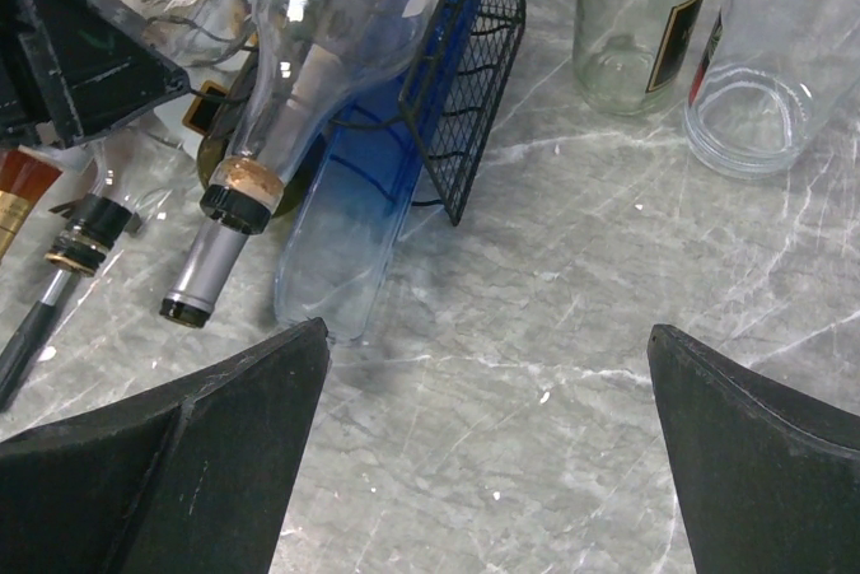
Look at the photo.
**Question:** Should I advise someone starting from the black handle located at (6,376) to search to the right in the image for the black cap located at (228,205)?
**Answer:** yes

**Question:** Would a robot be mistaken if it reported that the black cap located at (228,205) appears left of the black handle located at (6,376) in the camera image?
**Answer:** yes

**Question:** If you read the image row by row starting at the top edge, which of the black cap located at (228,205) or the black handle located at (6,376) comes up first?
**Answer:** the black cap

**Question:** Considering only the black handle located at (6,376) and the black cap located at (228,205), is the black cap located at (228,205) in the background or the foreground?
**Answer:** the foreground

